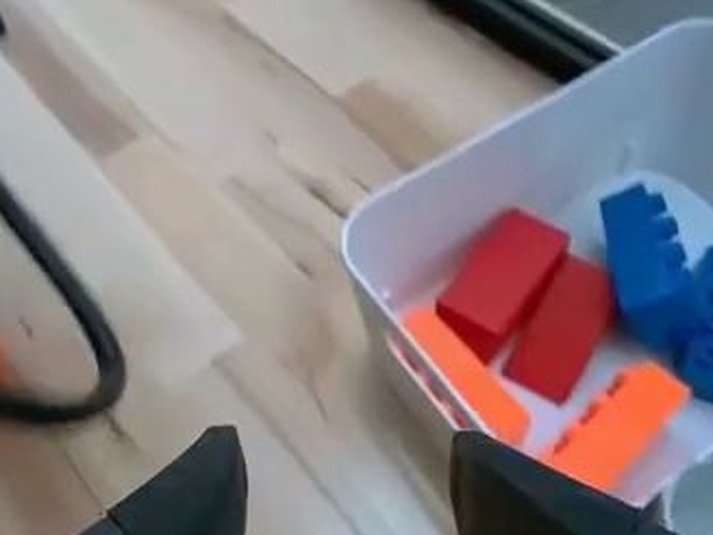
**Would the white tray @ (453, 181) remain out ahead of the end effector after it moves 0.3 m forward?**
no

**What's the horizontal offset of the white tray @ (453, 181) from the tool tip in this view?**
0.054 m right

